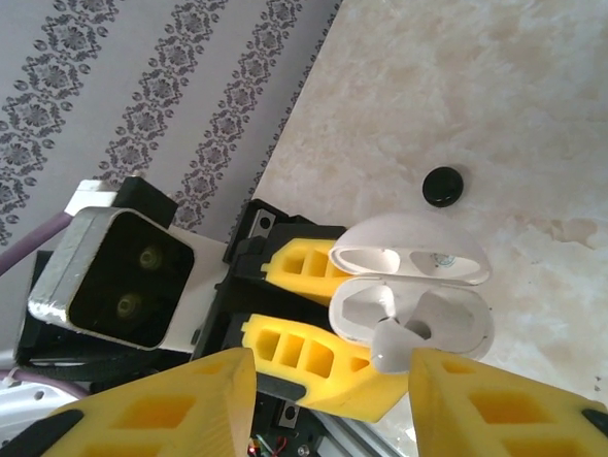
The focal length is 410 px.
the charging case at (417, 265) distance to camera ... 12.0 centimeters.
finger alignment to the charging case at (417, 265) ... Right by 2.6 centimeters and up by 0.6 centimeters.
